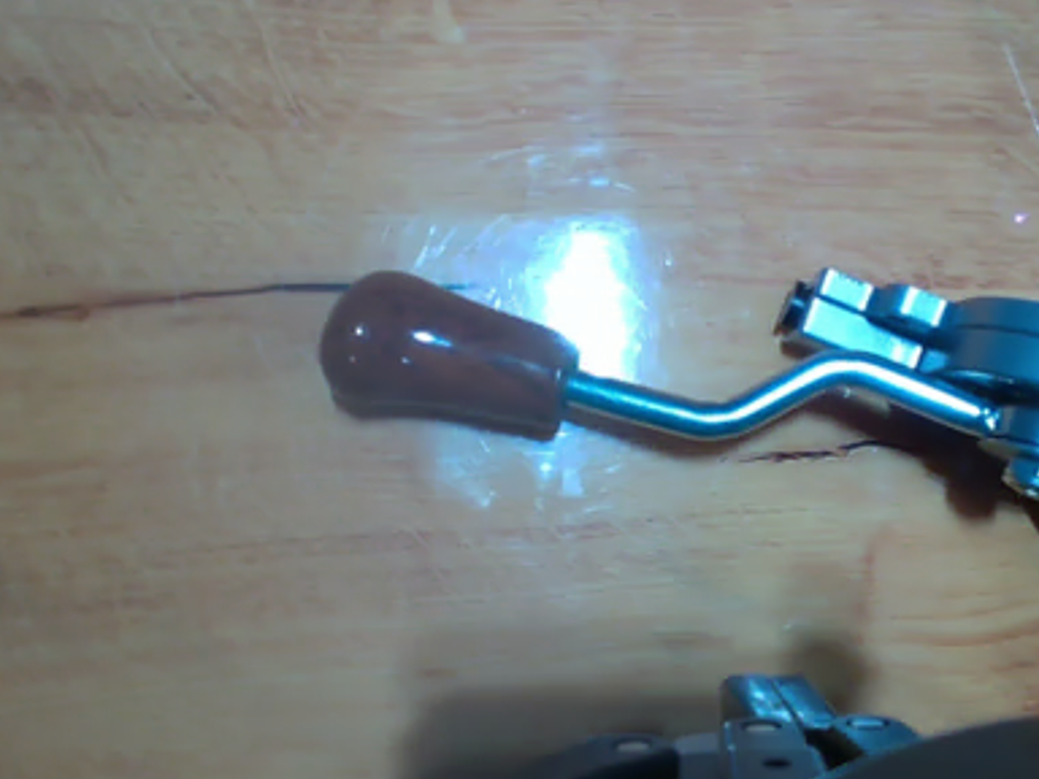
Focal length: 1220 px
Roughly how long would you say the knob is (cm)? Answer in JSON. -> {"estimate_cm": 7.2}
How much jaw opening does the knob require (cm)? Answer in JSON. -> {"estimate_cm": 3.6}
